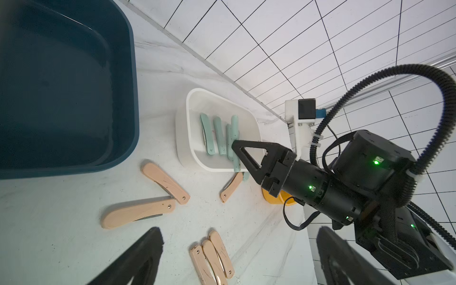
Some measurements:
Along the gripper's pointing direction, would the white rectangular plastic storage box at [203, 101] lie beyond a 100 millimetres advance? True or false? true
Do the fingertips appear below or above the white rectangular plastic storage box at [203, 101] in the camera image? below
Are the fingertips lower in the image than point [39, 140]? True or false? true
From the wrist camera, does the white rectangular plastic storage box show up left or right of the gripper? left
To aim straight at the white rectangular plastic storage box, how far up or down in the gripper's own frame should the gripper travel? 3 millimetres up
